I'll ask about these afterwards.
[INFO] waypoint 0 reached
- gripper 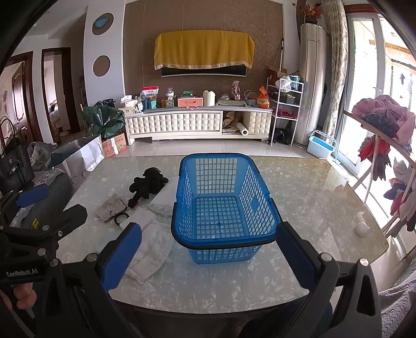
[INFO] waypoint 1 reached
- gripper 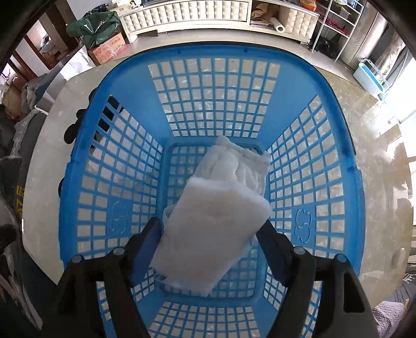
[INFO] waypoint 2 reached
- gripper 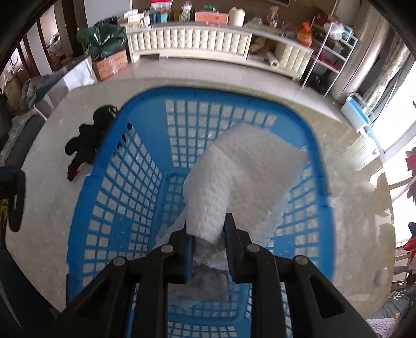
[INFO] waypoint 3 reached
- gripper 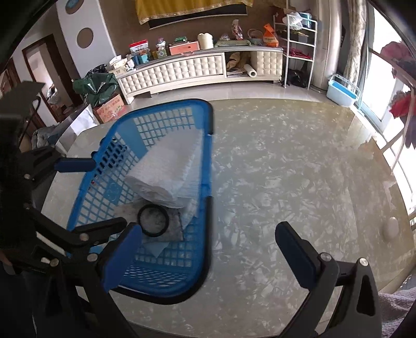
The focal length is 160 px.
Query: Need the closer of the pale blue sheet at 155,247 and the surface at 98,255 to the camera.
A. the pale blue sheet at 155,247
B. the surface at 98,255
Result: B. the surface at 98,255
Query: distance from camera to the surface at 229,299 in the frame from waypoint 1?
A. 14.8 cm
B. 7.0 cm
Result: A. 14.8 cm
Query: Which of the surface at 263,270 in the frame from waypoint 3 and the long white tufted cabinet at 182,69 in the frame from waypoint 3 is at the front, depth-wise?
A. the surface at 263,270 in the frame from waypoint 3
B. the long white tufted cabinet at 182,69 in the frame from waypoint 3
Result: A. the surface at 263,270 in the frame from waypoint 3
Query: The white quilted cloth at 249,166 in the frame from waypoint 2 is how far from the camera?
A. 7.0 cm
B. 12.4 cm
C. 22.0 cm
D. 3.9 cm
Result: B. 12.4 cm
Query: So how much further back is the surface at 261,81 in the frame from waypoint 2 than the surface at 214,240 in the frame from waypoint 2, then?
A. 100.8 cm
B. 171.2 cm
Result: A. 100.8 cm
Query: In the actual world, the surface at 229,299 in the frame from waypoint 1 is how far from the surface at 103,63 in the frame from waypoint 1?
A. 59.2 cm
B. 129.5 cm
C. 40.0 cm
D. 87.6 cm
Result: A. 59.2 cm
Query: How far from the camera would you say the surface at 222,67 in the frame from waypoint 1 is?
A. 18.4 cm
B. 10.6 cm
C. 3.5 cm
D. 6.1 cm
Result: B. 10.6 cm
